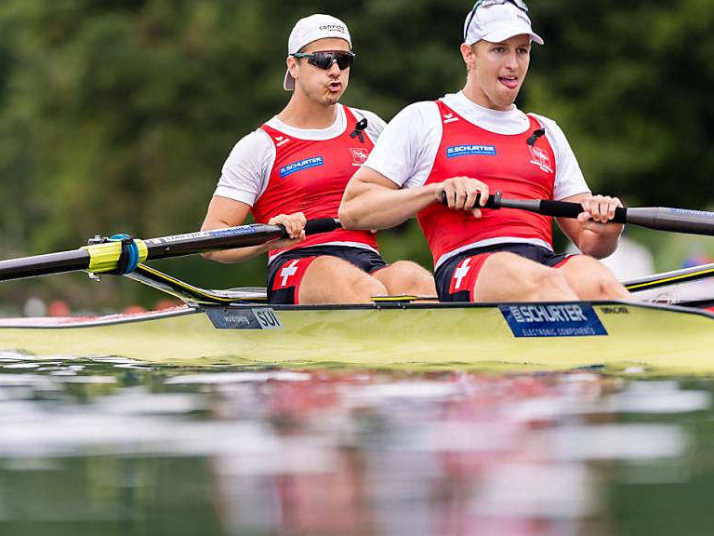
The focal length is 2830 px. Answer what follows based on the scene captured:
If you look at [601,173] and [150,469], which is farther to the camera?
[601,173]

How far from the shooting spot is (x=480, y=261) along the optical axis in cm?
1316

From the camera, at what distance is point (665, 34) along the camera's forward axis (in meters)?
54.2

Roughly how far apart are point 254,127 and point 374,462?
170ft

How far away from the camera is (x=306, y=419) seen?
1011 centimetres

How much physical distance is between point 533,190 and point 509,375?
1.90 m

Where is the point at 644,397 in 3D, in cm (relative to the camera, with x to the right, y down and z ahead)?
(107, 48, 1057)

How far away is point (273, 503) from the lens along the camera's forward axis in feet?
24.3

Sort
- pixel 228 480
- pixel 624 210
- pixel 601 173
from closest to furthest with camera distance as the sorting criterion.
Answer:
pixel 228 480 → pixel 624 210 → pixel 601 173

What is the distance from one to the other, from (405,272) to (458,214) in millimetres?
1371

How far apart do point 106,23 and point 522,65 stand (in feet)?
159

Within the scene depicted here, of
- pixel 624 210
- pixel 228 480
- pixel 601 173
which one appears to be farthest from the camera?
pixel 601 173

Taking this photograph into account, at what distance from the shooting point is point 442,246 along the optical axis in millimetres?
13605

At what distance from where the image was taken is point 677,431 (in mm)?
9176

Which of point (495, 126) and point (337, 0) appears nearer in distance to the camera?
point (495, 126)

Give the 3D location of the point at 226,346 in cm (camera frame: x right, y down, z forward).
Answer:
(-68, 41, 1467)

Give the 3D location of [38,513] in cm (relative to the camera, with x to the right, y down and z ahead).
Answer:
(-83, 64, 743)

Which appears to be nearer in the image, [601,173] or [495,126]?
[495,126]

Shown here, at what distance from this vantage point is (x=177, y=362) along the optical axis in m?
14.4

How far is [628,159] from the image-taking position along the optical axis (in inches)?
2159

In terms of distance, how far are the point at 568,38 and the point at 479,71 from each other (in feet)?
147

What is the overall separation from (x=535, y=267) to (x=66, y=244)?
61.9 meters

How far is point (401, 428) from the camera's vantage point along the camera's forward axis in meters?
9.58
